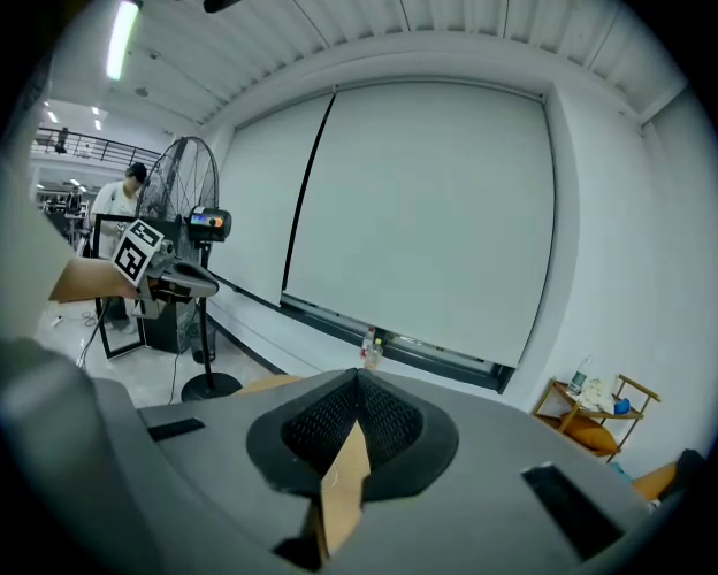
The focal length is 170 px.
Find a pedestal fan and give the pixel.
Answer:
(183,191)

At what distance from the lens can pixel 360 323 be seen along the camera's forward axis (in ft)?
4.270

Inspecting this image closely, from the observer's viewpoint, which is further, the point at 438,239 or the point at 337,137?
the point at 337,137

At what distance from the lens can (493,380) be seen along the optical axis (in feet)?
3.054

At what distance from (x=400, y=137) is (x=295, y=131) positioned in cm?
103.2

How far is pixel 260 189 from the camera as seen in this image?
1.405 m

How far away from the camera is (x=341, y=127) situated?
3.509 feet

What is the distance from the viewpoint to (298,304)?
1388mm

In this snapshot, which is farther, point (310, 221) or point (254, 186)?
point (254, 186)

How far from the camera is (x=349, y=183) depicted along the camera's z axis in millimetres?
1080

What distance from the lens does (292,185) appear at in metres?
1.256

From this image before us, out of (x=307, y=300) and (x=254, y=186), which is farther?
(x=254, y=186)

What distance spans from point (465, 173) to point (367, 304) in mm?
998

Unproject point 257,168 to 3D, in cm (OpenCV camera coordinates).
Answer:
(-105.0, -122.5, 143.0)

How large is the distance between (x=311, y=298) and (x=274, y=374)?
2.237 ft

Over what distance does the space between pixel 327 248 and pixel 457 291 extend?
2.837 feet

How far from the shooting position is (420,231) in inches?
37.02

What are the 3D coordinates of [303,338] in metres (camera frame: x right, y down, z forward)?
(-0.417, 0.383, 1.238)
